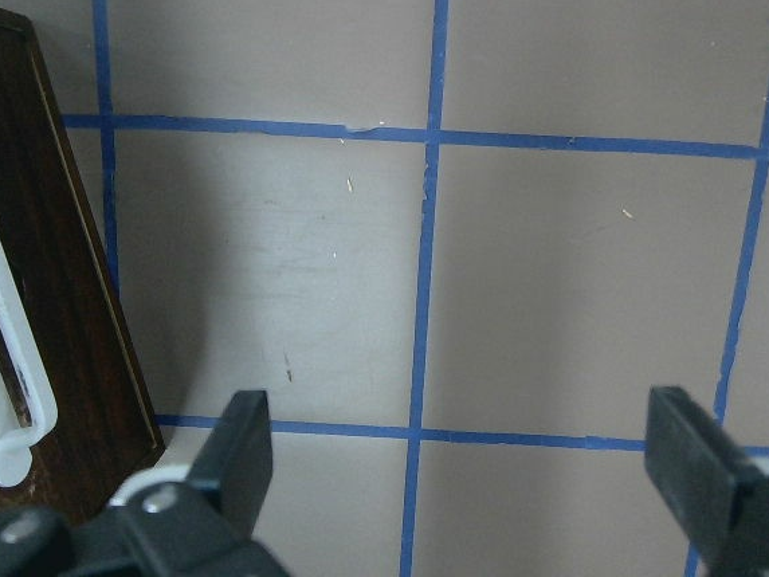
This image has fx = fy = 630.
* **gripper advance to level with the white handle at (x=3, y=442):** 6 in
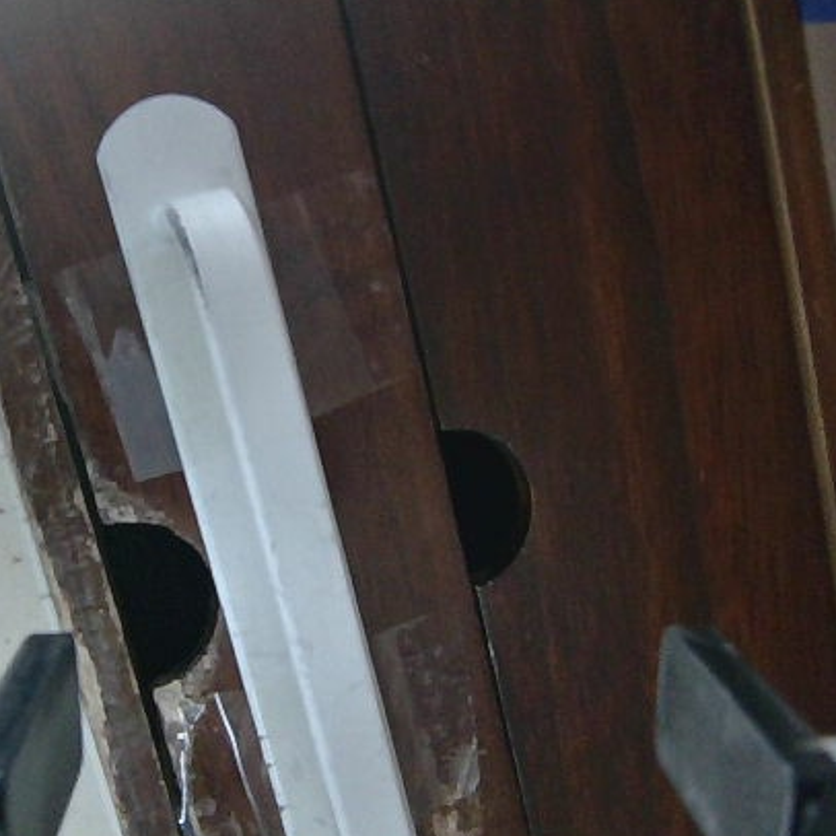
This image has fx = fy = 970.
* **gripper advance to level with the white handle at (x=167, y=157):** 2 in
